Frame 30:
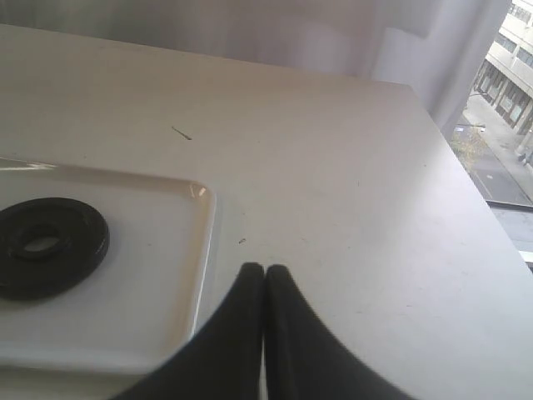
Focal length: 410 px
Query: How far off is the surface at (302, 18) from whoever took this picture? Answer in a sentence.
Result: The estimated depth of the surface at (302, 18) from the camera is 685 millimetres.
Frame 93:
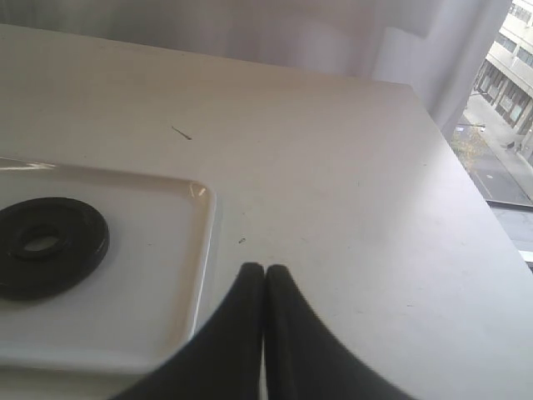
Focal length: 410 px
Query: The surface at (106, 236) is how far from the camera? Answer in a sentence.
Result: The depth at the surface at (106, 236) is 328 millimetres.
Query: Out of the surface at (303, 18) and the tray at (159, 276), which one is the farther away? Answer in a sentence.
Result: Measured from the camera, the farther of the surface at (303, 18) and the tray at (159, 276) is the surface at (303, 18).
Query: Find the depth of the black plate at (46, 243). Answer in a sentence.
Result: From the viewpoint of this photo, the black plate at (46, 243) is 321 millimetres away.
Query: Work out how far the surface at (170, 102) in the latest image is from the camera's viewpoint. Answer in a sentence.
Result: Along the camera's viewing axis, the surface at (170, 102) in the latest image is 558 millimetres out.
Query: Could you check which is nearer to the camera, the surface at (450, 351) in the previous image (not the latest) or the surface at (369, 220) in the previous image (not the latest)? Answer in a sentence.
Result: Out of the surface at (450, 351) in the previous image (not the latest) and the surface at (369, 220) in the previous image (not the latest), closest to the camera is the surface at (450, 351) in the previous image (not the latest).
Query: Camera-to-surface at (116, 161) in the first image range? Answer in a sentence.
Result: From where the picture was taken, the surface at (116, 161) in the first image is about 438 millimetres away.
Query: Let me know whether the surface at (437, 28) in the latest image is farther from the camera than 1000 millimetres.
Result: nope
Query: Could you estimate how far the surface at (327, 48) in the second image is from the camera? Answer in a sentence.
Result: From the look of it, the surface at (327, 48) in the second image is 715 millimetres from the camera.
